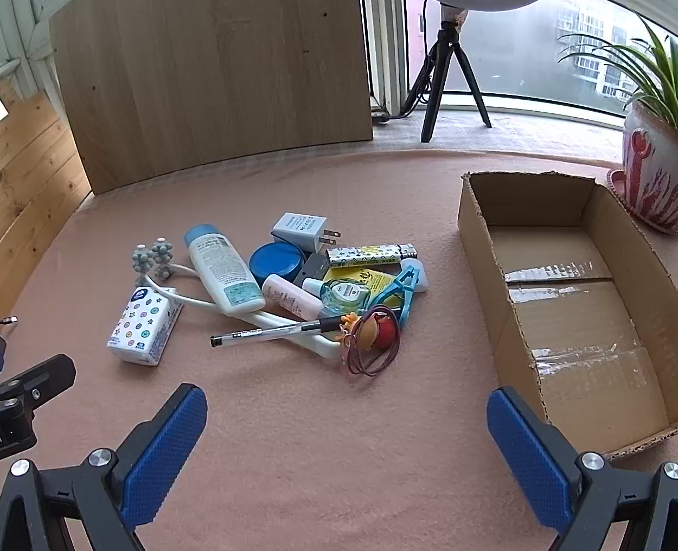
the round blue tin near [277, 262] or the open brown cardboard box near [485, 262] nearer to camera The open brown cardboard box, it seems.
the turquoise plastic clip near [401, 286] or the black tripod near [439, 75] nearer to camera The turquoise plastic clip, it seems.
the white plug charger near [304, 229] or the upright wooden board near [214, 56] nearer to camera The white plug charger, it seems.
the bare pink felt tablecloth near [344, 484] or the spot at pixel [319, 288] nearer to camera The bare pink felt tablecloth near [344, 484], it seems.
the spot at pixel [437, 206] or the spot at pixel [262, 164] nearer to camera The spot at pixel [437, 206], it seems.
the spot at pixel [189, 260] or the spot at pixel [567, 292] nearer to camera The spot at pixel [567, 292], it seems.
